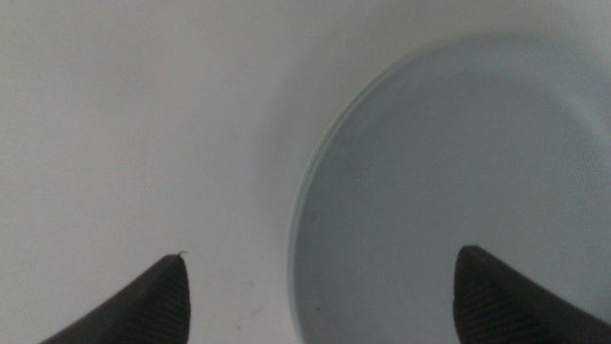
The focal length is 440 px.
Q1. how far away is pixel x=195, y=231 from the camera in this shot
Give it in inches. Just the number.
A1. 7.2

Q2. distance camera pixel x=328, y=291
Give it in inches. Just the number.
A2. 7.4

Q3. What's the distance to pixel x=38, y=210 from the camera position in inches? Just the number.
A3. 6.8

